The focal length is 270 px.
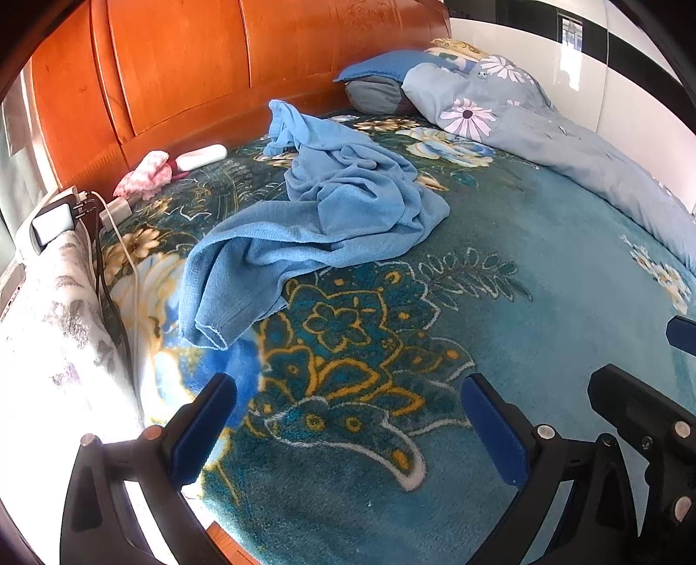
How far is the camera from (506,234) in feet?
0.788

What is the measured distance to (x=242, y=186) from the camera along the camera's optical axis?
313mm

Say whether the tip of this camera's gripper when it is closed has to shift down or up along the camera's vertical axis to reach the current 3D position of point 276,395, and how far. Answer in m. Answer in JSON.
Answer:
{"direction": "down", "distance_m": 0.021}

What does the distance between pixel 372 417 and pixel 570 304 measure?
0.198 metres

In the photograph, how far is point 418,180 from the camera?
32.3cm

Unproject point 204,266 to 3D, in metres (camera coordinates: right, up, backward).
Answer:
(-0.089, 0.021, -0.150)

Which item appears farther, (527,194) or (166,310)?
(527,194)

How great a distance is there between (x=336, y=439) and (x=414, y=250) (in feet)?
0.540

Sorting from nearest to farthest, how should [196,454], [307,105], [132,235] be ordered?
[196,454] → [132,235] → [307,105]

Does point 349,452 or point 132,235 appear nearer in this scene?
point 349,452

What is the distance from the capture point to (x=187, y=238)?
242 millimetres

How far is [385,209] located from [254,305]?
0.128 metres

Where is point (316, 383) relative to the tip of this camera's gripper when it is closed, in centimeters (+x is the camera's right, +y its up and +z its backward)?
(-1.7, -1.4, -1.7)

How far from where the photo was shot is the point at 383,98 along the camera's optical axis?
0.509m

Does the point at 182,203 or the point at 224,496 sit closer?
the point at 224,496

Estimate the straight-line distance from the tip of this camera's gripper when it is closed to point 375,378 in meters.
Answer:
0.027

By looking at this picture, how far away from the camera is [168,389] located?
14.4 centimetres

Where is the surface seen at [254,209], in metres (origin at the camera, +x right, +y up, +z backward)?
(-0.065, 0.063, -0.172)

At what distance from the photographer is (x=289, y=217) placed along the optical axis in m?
0.189

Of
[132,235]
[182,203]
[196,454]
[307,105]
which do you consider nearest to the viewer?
[196,454]

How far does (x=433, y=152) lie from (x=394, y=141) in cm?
7.5

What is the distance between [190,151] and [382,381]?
519 millimetres

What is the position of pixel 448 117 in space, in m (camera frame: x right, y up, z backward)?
(0.223, 0.396, -0.455)

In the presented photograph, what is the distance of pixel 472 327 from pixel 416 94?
55.4 cm

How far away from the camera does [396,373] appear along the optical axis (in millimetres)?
150

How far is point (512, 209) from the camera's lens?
0.901ft

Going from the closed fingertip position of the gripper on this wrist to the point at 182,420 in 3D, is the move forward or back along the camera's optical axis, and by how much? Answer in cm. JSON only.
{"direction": "back", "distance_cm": 6.2}
